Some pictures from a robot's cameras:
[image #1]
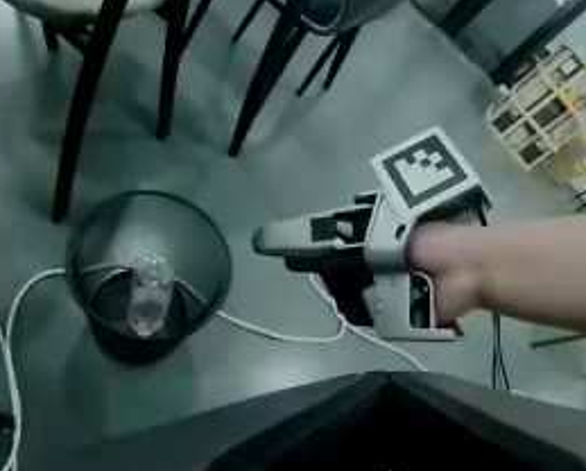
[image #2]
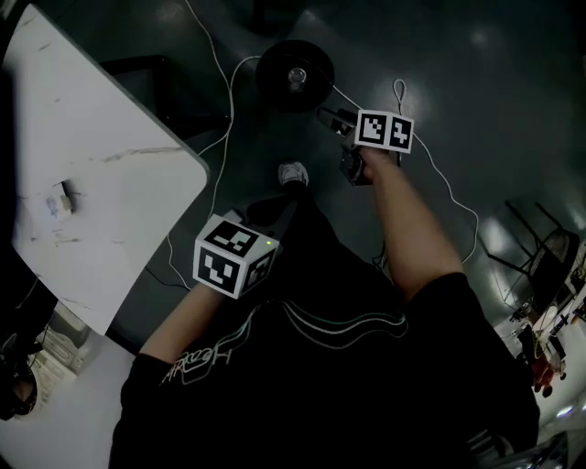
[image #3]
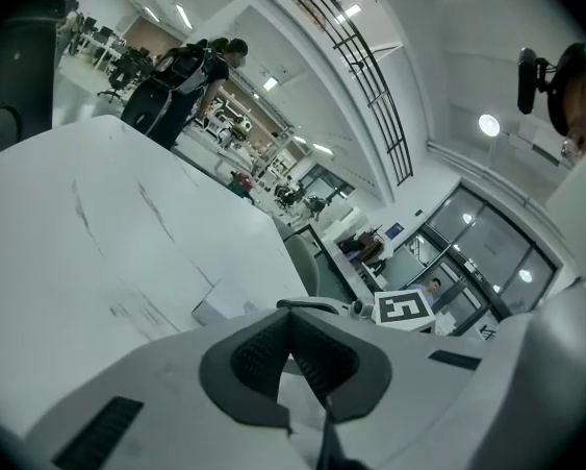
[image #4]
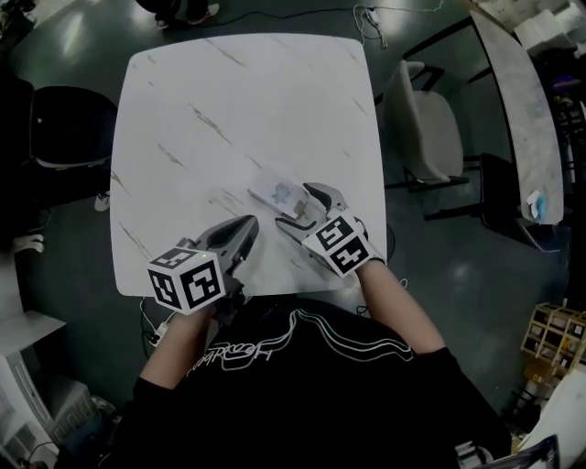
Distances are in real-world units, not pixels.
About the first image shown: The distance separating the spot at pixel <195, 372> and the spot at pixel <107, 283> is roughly 0.8 ft.
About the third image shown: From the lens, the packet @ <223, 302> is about 0.6 ft away.
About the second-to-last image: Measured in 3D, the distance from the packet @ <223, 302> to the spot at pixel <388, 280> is 14.4 ft.
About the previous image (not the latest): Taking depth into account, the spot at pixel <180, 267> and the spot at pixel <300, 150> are 19.4 ft apart.
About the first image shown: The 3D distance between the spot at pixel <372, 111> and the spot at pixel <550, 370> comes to 4.8 ft.
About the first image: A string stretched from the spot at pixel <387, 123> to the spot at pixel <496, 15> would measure 8.6 ft.
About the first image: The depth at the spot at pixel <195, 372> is 2.3 ft.
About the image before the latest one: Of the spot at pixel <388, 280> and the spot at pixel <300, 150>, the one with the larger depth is the spot at pixel <300, 150>.
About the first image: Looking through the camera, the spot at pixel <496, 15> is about 8.7 ft away.
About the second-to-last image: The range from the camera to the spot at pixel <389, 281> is 11.7 ft.
